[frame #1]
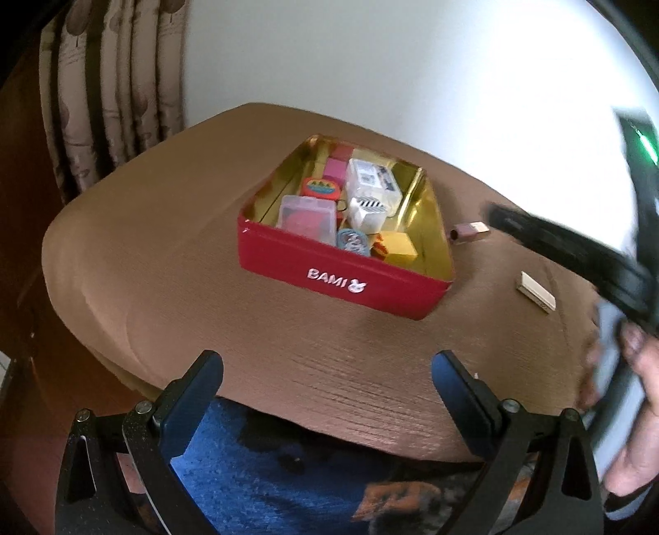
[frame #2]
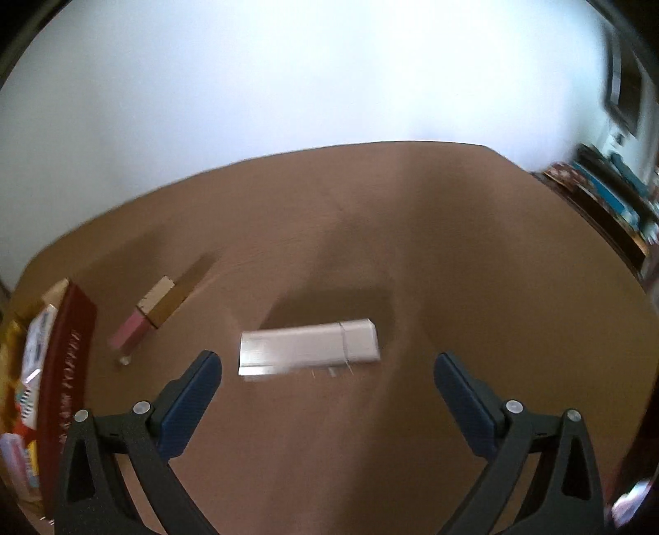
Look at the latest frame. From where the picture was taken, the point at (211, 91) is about 28.8cm away.
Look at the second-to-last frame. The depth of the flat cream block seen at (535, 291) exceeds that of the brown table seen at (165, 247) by 5.6cm.
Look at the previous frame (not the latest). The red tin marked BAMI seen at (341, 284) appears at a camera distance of 21.9cm.
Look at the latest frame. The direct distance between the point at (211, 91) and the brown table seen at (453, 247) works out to 41.4cm.
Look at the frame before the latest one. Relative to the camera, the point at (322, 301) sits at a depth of 23.6cm.
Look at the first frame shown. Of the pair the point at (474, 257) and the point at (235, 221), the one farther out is the point at (474, 257).
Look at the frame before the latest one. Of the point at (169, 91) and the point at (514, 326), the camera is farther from the point at (169, 91).
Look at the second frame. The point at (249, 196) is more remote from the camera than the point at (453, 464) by 22.4cm.
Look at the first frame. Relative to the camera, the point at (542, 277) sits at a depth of 36.5cm.
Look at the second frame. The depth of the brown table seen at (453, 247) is 25.8cm.
